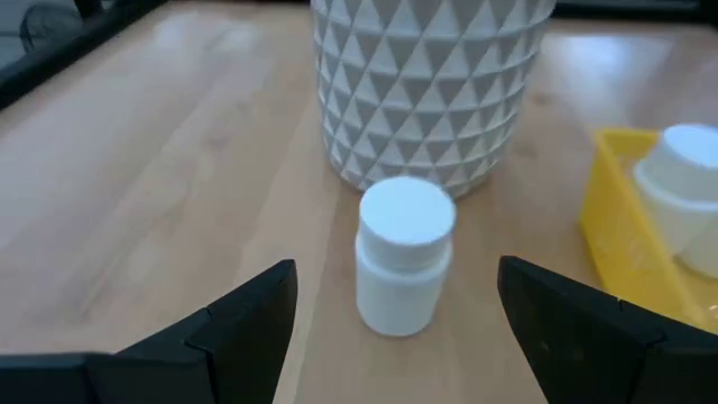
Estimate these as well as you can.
[request] in the picture, is the pale triangle-patterned pot at (424, 61) down or up relative to the white bottle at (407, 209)?
[reply] up
[request] Is the white bottle more than 8cm in width? Write 1 for yes and 0 for no.
[reply] 0
